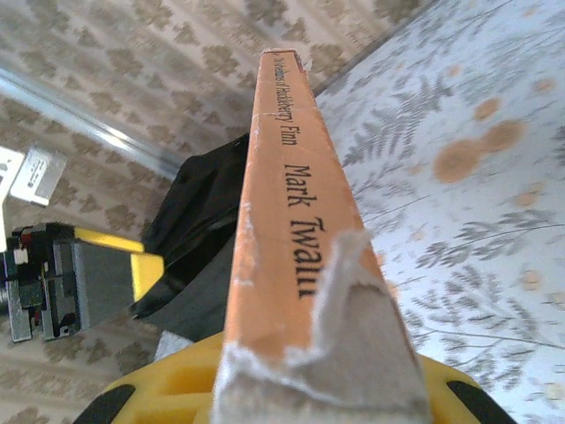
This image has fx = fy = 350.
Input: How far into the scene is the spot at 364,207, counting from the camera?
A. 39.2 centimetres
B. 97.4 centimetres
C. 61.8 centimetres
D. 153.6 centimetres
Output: A
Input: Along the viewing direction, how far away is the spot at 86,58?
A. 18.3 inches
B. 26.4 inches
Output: B
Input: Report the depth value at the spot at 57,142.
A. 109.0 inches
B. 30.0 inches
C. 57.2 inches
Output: B
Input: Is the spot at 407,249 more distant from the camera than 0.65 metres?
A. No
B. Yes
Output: A
